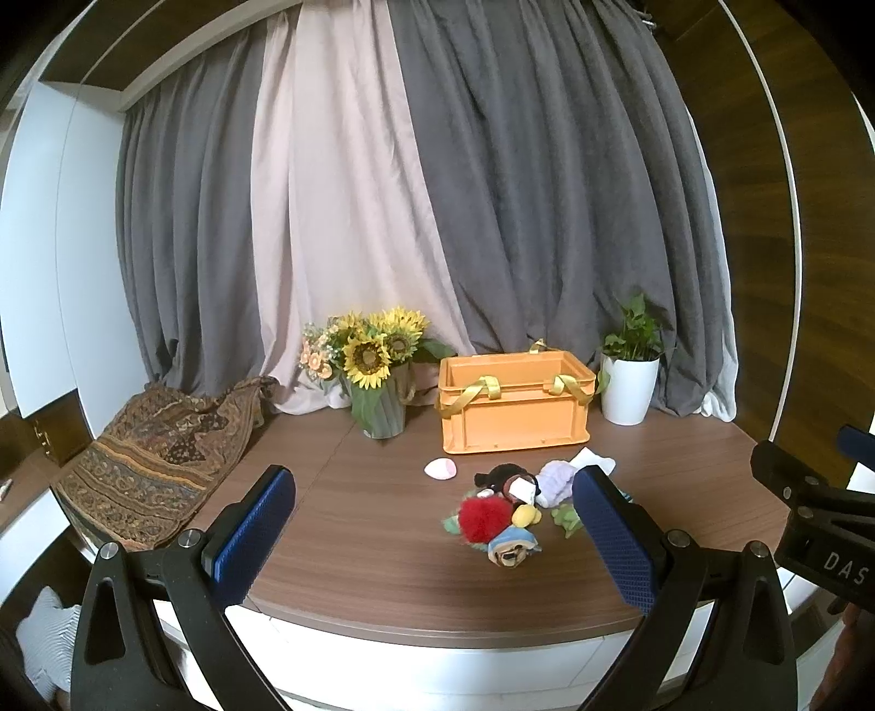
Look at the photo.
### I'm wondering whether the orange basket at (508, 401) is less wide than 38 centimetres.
yep

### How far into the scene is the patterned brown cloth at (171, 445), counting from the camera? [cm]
62.0 centimetres

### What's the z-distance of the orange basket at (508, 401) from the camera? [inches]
22.9 inches

